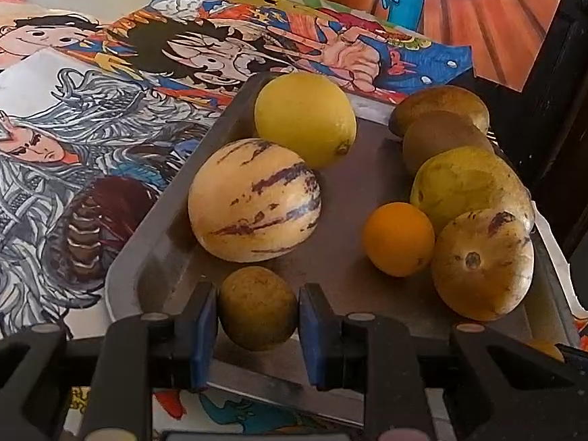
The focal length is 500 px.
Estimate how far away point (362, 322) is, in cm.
10.0
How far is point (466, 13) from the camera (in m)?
0.960
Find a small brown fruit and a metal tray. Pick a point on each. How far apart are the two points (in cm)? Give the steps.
Small brown fruit: pixel (257, 308), depth ≈ 13.4 cm
Metal tray: pixel (152, 247), depth ≈ 18.4 cm
Difference in the image plane ≈ 4.0 cm
Depth difference = 18.4 − 13.4 = 5.0 cm
Distance = √(difference in the image plane² + depth difference²) = √(4.0² + 5.0²) = 6.4 cm
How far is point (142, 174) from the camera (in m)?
0.237
